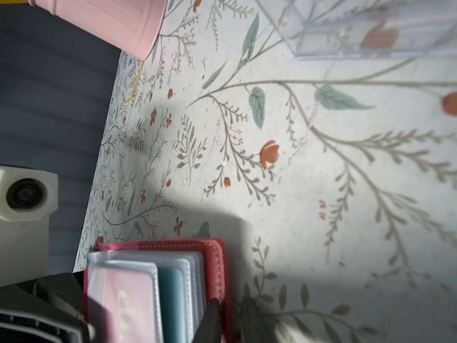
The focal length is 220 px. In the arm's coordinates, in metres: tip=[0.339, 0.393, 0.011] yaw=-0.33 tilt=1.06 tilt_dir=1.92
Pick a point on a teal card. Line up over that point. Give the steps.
Teal card: at (172, 317)
Where the gripper would land: (235, 312)
Offset right in the picture ≈ -0.017 m
Offset up in the picture ≈ -0.002 m
Picture right, in the arm's axes = (cos(yaw), sin(yaw)) = (cos(-0.33), sin(-0.33)) = (0.946, -0.324)
Picture up, in the arm's axes = (-sin(yaw), cos(yaw)) = (0.324, 0.946)
Move = offset right × picture right + offset up × picture up = -0.017 × (0.946, -0.324) + (-0.002) × (0.324, 0.946) = (-0.017, 0.004) m
Goal = tip + move = (0.339, 0.393) + (-0.017, 0.004) = (0.322, 0.397) m
Length of the move = √((-0.017)² + 0.004²) = 0.017 m
Already lined up (within 0.02 m)? 0.017 < 0.02, so yes
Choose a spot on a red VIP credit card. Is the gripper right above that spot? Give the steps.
Red VIP credit card: at (129, 328)
Where the gripper would land: (235, 312)
Offset right in the picture ≈ -0.042 m
Offset up in the picture ≈ -0.009 m
Picture right, in the arm's axes = (cos(yaw), sin(yaw)) = (cos(-0.33), sin(-0.33)) = (0.946, -0.324)
Picture up, in the arm's axes = (-sin(yaw), cos(yaw)) = (0.324, 0.946)
Move = offset right × picture right + offset up × picture up = -0.042 × (0.946, -0.324) + (-0.009) × (0.324, 0.946) = (-0.043, 0.005) m
Goal = tip + move = (0.339, 0.393) + (-0.043, 0.005) = (0.296, 0.398) m
Length of the move = √((-0.043)² + 0.005²) = 0.043 m
Lined up (within 0.02 m)? 0.043 ≥ 0.02, so no
